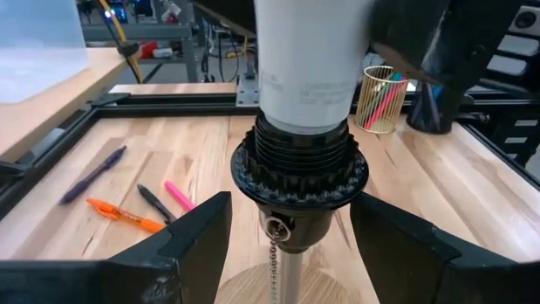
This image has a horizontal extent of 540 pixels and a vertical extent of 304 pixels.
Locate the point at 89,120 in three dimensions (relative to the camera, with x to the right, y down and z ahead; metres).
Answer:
(-0.340, -0.058, 0.527)

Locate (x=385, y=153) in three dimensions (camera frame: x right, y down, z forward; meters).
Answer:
(0.188, 0.002, 0.462)

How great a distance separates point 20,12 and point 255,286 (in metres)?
0.694

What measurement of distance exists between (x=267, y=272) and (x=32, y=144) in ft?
1.569

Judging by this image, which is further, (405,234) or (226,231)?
(226,231)

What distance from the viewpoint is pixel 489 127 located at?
1.941 ft

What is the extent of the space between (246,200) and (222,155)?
0.111 meters

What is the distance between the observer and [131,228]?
13.08 inches

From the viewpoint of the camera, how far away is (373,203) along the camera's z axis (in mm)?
90

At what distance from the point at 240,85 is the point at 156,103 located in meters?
0.178

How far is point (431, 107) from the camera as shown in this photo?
1.652ft

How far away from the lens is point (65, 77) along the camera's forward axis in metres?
0.694

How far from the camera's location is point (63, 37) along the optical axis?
671 millimetres

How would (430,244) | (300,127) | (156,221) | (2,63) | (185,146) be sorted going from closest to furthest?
(430,244)
(300,127)
(156,221)
(185,146)
(2,63)

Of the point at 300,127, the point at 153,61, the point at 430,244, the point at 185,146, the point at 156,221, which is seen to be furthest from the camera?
the point at 153,61

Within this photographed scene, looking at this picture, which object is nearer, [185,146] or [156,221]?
[156,221]

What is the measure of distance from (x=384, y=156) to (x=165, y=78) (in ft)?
7.088

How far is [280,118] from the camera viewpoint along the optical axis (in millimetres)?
85

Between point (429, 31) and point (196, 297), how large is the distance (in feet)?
0.308

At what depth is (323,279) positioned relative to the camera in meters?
0.278

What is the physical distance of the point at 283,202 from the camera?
9.0 centimetres

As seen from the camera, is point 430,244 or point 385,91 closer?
point 430,244

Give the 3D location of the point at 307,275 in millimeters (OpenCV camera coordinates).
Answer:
(38, 125, 282)
